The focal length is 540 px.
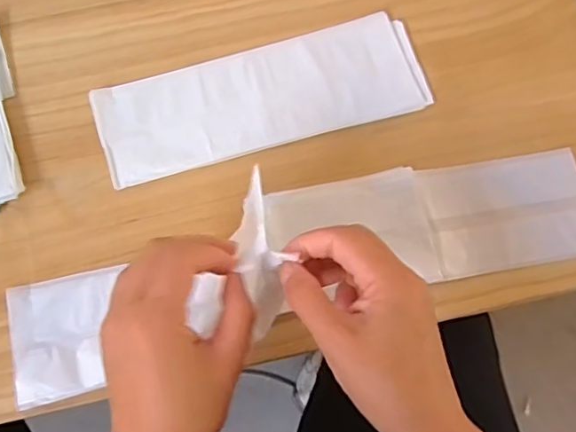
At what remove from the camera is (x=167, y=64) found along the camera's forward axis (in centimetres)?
42.5

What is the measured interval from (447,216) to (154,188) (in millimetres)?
221

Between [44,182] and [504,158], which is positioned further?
[504,158]

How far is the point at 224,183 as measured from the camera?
0.41 metres

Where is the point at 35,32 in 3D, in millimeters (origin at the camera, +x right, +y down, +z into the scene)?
(-211, -153, 414)

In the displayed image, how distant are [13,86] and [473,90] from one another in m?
0.37

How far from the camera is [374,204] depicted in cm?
41.6

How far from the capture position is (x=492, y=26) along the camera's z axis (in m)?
0.47

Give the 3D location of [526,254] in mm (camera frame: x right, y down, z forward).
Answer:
(171, 25, 436)

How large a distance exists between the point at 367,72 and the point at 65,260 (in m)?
0.28

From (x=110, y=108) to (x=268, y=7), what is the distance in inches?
6.31

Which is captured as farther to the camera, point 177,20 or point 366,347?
point 177,20

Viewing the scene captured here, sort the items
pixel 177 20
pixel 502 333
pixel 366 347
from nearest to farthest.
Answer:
pixel 366 347 → pixel 177 20 → pixel 502 333

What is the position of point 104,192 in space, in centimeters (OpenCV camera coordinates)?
(-14.0, -1.7, 39.7)

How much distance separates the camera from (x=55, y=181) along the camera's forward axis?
39.4 centimetres

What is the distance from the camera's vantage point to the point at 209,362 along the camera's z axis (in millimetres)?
277

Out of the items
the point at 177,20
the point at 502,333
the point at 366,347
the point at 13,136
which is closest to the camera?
the point at 366,347

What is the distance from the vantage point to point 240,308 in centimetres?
29.6

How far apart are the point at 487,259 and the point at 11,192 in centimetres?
35.5

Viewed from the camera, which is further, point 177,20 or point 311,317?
point 177,20

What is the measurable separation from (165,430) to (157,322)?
4.9cm

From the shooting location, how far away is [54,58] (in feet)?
1.36

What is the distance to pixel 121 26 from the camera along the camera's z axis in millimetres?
428
